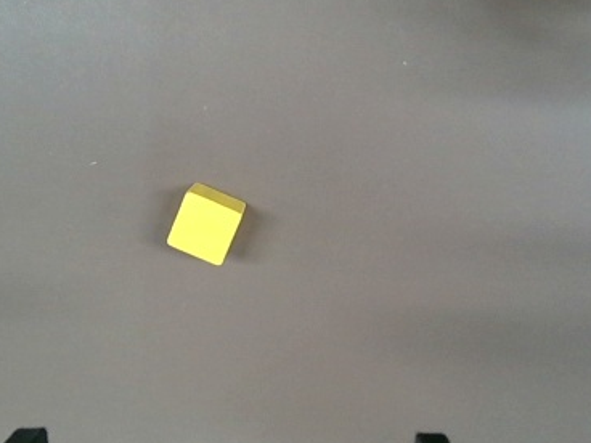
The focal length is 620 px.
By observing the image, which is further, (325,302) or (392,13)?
(325,302)

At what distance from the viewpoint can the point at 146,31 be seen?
1.727 feet

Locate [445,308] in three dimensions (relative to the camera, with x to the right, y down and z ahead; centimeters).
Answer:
(13.9, 8.2, 58.2)

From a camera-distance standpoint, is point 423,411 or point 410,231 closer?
point 410,231

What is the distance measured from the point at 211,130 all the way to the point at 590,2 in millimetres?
336

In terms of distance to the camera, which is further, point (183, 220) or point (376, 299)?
point (376, 299)

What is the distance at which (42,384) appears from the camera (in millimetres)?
602

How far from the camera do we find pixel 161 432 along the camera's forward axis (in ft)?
2.012

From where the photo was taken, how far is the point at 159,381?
60.0cm

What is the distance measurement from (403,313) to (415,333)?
0.074 ft

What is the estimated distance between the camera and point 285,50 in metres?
0.530

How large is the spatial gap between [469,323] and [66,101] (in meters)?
0.418

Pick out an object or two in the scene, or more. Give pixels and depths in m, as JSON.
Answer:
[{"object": "block", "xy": [206, 225], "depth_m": 0.513}]

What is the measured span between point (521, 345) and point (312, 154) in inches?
10.55

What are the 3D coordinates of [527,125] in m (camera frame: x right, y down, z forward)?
(0.201, -0.083, 0.544)

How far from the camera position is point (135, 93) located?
1.765ft

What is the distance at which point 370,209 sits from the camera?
56.1 centimetres

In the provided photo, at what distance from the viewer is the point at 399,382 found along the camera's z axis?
599mm
